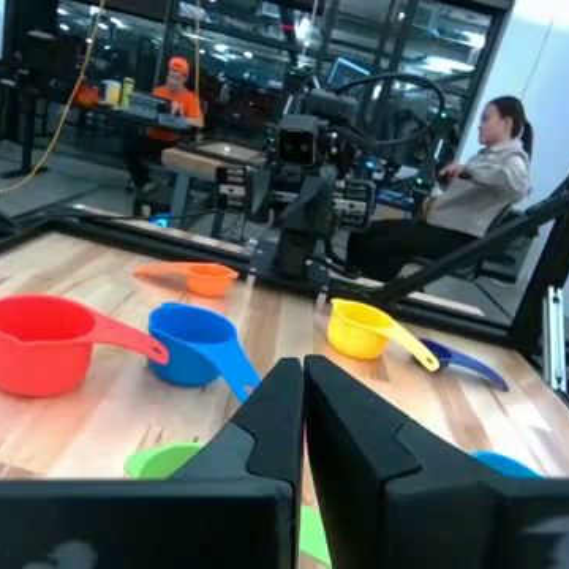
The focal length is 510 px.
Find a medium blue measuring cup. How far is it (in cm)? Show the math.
Pixel: (220, 354)
Endpoints: (154, 337), (250, 363)
Size in pixels = √((250 − 154)² + (363 − 337)²) = 99 px
True size ≈ 8.6 cm
Distance from the camera = focal length × true size / size in pixels = 510 × 8.6 / 99 = 44.3 cm
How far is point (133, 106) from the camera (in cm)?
348.2
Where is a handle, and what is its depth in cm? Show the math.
Pixel: (399, 334)
Endpoints: (392, 328), (439, 368)
Size in pixels = √((439 − 392)² + (368 − 328)²) = 62 px
True size ≈ 6.9 cm
Distance from the camera = focal length × true size / size in pixels = 510 × 6.9 / 62 = 56.8 cm
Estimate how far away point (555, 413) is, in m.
0.586
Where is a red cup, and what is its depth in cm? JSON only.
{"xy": [45, 329], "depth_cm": 42.9}
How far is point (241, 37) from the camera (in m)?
3.763
